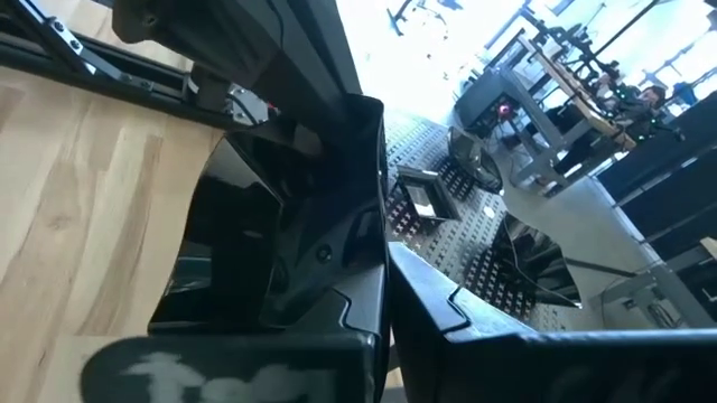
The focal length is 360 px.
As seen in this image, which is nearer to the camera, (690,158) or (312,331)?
(312,331)

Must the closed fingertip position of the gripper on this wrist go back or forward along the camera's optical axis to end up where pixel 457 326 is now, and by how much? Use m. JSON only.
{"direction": "back", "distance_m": 0.049}

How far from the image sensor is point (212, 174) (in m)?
0.13

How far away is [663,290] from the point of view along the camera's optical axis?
7.763ft

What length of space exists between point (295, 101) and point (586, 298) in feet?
10.34

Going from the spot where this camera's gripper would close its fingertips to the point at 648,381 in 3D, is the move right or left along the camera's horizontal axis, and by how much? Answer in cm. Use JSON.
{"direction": "right", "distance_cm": 1.9}

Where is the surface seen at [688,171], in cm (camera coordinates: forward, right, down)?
(392.3, 362.0, -29.3)

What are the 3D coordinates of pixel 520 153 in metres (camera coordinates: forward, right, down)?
(3.516, 1.587, -0.436)

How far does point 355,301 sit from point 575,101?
11.208 ft

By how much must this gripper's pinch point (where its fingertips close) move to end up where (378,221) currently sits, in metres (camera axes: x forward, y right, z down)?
(0.001, -0.004, -0.012)

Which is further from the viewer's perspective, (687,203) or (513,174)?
(687,203)

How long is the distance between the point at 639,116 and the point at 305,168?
152.00 inches

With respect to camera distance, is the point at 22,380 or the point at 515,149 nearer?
the point at 22,380

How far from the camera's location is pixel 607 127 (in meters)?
2.79

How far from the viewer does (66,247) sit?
30.6 centimetres

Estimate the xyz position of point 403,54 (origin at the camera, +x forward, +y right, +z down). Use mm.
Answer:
(3856, 502, -1535)

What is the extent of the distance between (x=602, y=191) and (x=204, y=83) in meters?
5.49

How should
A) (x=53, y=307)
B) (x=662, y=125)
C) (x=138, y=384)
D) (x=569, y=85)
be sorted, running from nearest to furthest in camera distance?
(x=138, y=384) < (x=53, y=307) < (x=569, y=85) < (x=662, y=125)

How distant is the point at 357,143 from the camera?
0.12m

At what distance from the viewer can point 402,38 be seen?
415.5 centimetres

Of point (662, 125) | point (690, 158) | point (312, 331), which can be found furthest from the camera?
point (690, 158)

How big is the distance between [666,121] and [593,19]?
1.21m

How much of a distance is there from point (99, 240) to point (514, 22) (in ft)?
14.97

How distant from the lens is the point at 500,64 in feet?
11.79

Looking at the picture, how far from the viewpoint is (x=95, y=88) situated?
0.41 meters

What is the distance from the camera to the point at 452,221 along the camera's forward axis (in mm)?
374

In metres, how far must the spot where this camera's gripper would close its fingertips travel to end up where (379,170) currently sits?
0.03
